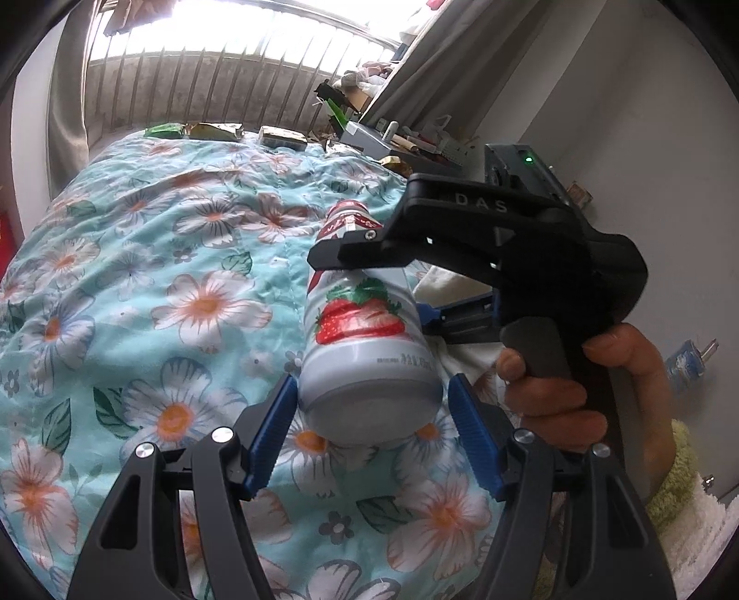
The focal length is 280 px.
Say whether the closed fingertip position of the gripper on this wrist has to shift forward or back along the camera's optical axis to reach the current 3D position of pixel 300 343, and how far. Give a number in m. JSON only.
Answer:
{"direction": "forward", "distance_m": 0.035}

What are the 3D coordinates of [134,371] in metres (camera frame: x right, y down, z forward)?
(-0.118, 0.031, 0.103)

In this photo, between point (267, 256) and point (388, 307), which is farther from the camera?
point (267, 256)

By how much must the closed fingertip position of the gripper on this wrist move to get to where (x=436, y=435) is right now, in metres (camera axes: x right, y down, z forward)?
(0.041, 0.042, 0.029)

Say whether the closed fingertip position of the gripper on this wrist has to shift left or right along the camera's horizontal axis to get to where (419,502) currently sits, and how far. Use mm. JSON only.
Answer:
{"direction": "right", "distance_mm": 27}

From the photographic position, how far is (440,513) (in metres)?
0.122

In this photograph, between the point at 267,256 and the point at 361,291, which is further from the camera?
the point at 267,256

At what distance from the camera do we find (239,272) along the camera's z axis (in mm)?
181

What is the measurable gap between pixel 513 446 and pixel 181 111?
2.333m

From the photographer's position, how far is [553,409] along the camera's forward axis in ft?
0.345

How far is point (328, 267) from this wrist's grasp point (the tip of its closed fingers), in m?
0.061

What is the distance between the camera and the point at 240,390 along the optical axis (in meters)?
0.129

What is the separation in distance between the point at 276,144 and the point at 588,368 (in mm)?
459

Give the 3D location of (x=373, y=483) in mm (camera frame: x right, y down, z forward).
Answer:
(2, 90, 127)

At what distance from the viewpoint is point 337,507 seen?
0.367 ft

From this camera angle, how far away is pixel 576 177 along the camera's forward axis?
4.444 ft

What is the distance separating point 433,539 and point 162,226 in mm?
275

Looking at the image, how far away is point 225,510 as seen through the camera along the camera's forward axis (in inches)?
1.87

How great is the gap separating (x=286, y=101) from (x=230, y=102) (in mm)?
441

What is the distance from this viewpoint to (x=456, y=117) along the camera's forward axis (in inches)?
51.34

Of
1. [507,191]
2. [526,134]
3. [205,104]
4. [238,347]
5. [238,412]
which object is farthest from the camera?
[205,104]

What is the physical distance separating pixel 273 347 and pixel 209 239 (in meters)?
0.108

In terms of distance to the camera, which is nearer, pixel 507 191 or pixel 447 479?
pixel 507 191

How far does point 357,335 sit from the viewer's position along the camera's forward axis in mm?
113

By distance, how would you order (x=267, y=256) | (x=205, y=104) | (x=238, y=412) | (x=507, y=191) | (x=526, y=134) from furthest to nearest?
(x=205, y=104), (x=526, y=134), (x=267, y=256), (x=238, y=412), (x=507, y=191)

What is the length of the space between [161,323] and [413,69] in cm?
147.2

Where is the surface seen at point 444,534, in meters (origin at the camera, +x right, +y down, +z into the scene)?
(0.040, 0.119, 0.112)
